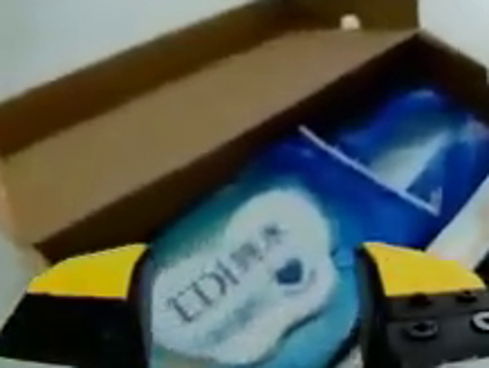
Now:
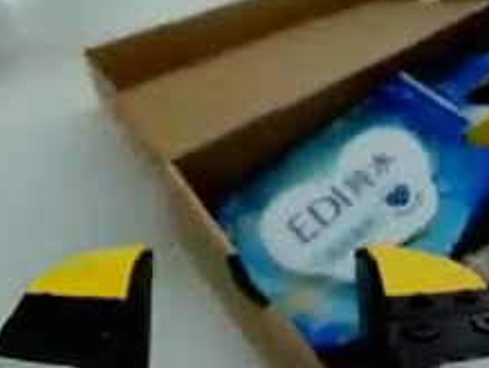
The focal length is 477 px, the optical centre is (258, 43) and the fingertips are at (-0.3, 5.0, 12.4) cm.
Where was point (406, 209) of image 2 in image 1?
[298, 288]
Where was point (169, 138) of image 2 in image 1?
[42, 214]
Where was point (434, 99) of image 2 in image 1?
[335, 157]
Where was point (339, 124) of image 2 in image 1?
[228, 190]
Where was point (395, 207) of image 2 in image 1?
[286, 285]
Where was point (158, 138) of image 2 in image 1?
[26, 217]
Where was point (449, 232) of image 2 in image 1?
[346, 313]
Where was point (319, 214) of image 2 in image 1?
[204, 292]
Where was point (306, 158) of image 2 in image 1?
[190, 230]
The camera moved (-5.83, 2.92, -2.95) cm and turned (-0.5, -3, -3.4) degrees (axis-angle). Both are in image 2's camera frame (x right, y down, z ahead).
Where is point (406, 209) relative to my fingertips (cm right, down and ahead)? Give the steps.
In image 1: (298, 288)
Lens distortion: too large to triangulate
Estimated depth ≈ 24.7 cm
Right of the camera ≈ 8.3 cm
Down from the camera ≈ 9.3 cm
Offset = (right, down, depth) - fingertips = (8.3, 9.3, 24.7) - (-0.3, 5.0, 12.4) = (8.6, 4.3, 12.3) cm
If I closed now, would that point be between the fingertips? no
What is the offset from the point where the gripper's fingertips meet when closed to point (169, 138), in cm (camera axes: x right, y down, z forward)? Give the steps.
In image 1: (42, 214)
Lens distortion: too large to triangulate
Estimated depth ≈ 25.5 cm
Right of the camera ≈ -4.9 cm
Down from the camera ≈ 5.2 cm
Offset = (right, down, depth) - fingertips = (-4.9, 5.2, 25.5) - (-0.3, 5.0, 12.4) = (-4.6, 0.2, 13.1) cm
If I closed now, would that point be between the fingertips? no
